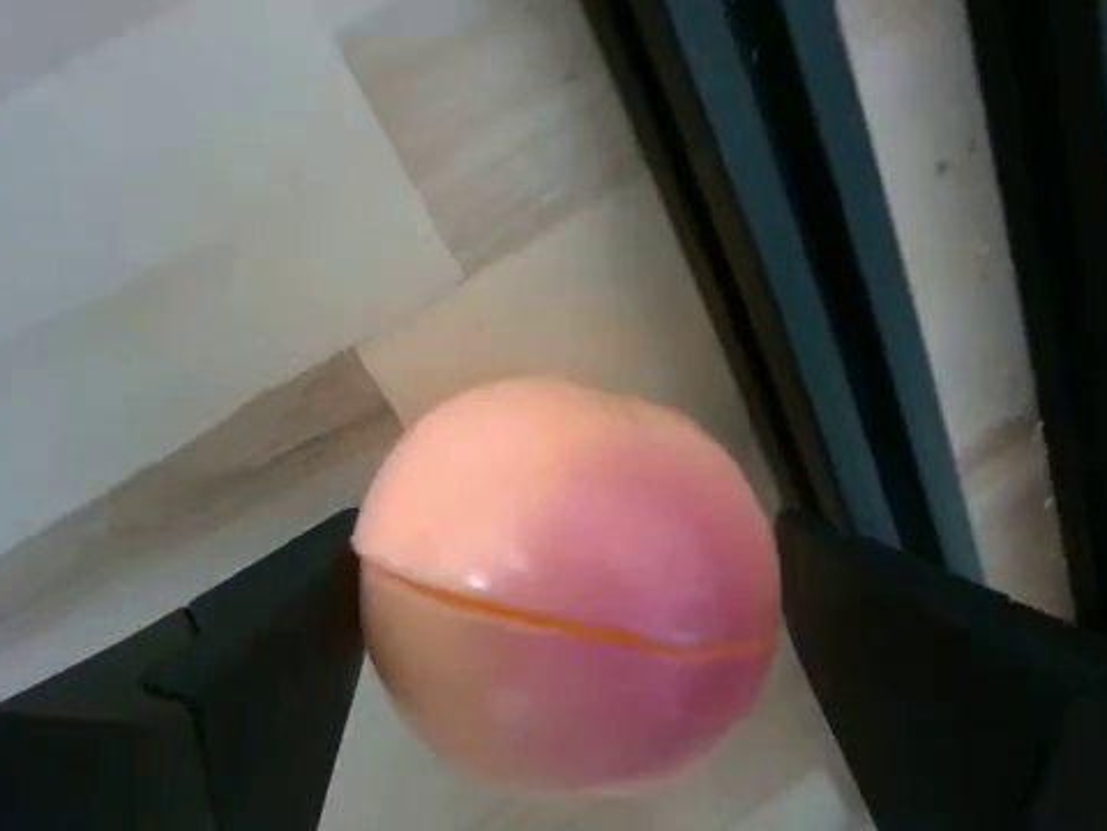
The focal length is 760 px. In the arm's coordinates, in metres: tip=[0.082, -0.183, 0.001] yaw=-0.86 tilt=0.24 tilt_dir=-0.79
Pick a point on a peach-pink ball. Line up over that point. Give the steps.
Peach-pink ball: pixel (566, 538)
Going straight down, the gripper lands at: (598, 541)
Offset right in the picture ≈ -0.012 m
Offset up in the picture ≈ 0.015 m
Picture right, in the arm's axes = (cos(yaw), sin(yaw)) = (cos(-0.86), sin(-0.86)) = (0.652, -0.758)
Picture up, in the arm's axes = (-sin(yaw), cos(yaw)) = (0.758, 0.652)
Move = offset right × picture right + offset up × picture up = -0.012 × (0.652, -0.758) + 0.015 × (0.758, 0.652) = (0.004, 0.019) m
Goal = tip + move = (0.082, -0.183) + (0.004, 0.019) = (0.086, -0.164) m
Length of the move = √(0.004² + 0.019²) = 0.019 m
Already lined up (within 0.02 m)? 0.019 < 0.02, so yes
